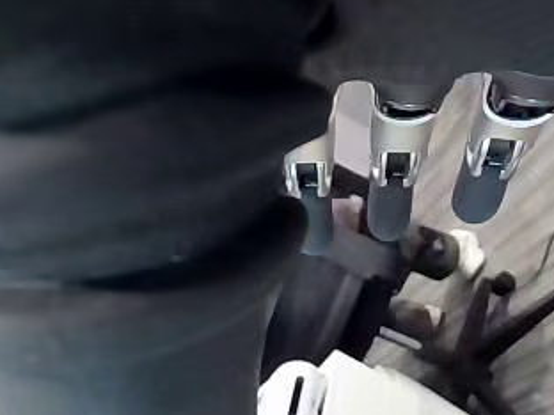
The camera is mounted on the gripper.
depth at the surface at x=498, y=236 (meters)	1.304
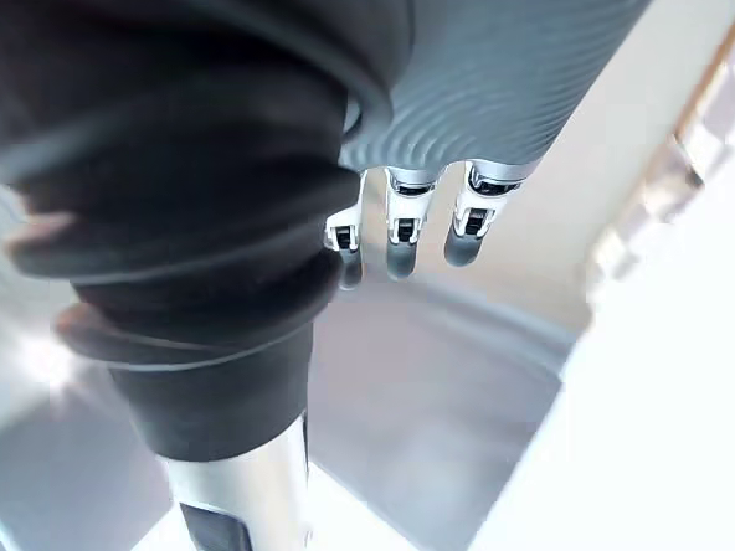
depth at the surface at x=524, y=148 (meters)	0.090
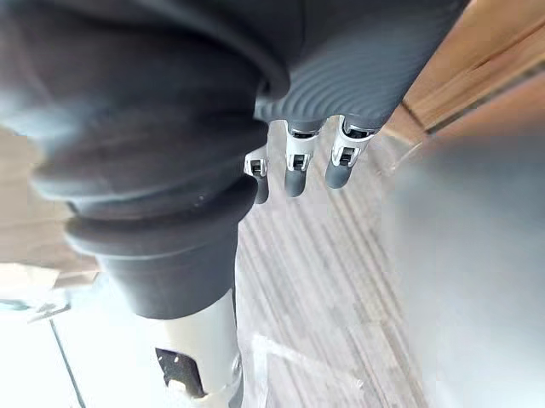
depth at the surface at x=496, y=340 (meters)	0.145
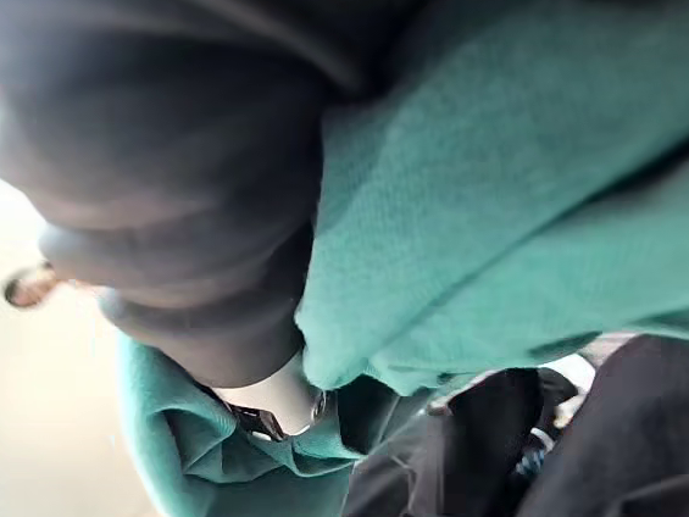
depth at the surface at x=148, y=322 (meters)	0.067
